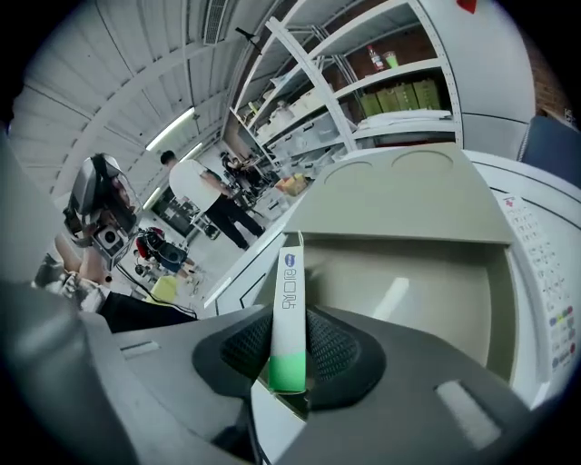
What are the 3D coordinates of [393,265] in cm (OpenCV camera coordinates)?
(10.8, 3.1, 12.2)

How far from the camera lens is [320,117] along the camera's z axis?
3.573 feet

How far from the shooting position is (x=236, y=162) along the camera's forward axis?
10.305 feet

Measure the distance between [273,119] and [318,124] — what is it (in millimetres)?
880

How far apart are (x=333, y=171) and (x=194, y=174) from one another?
67.55 inches

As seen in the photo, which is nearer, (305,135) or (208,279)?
(305,135)

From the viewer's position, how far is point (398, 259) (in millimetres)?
122

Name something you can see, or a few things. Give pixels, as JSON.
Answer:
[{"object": "open box", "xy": [423, 272]}]

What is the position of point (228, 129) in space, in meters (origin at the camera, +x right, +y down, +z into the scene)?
(-2.247, -3.887, 3.997)

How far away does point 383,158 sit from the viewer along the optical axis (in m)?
0.169

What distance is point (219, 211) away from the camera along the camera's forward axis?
1.654m

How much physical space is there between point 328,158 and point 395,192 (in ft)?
5.866

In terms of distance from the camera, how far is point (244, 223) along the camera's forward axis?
1.803m

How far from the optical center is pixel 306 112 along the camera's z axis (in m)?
1.216

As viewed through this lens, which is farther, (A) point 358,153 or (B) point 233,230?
(B) point 233,230

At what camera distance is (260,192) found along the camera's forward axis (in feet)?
11.818

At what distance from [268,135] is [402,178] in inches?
99.84

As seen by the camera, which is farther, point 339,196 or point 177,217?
point 177,217
